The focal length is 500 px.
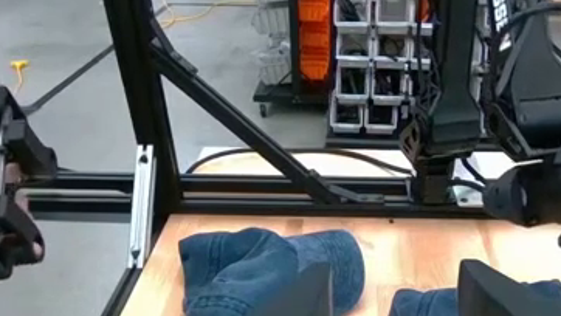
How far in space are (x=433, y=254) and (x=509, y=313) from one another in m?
0.56

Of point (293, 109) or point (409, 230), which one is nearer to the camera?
point (409, 230)

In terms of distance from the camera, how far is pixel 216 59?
362.0cm

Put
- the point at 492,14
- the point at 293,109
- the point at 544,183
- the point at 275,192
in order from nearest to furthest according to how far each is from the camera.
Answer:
the point at 544,183 < the point at 492,14 < the point at 275,192 < the point at 293,109

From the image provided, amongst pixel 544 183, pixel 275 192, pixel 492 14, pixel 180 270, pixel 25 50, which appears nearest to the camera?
pixel 544 183

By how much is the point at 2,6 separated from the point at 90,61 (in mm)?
1832

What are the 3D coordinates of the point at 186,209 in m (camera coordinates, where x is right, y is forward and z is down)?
(-0.125, 0.703, 0.072)

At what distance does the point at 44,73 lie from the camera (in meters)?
3.45

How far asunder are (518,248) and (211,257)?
0.38m

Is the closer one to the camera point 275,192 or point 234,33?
point 275,192

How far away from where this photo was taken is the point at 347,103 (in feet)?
7.62

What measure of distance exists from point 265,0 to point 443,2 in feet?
7.33

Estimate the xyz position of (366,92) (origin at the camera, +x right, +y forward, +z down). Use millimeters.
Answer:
(392, 2261, -294)

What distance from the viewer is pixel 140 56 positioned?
59.7 centimetres

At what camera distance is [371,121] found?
2332 mm

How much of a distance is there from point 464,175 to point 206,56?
3147 mm

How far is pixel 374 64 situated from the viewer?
219.8 centimetres

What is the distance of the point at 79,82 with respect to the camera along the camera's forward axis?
3.35 meters

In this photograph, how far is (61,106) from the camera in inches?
120.18

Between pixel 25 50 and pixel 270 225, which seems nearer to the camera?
pixel 270 225

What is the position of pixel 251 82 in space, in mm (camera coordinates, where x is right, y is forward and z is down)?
(-166, 3230, -463)

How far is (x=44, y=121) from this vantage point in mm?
2880

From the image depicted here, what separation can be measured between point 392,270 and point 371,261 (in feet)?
0.10
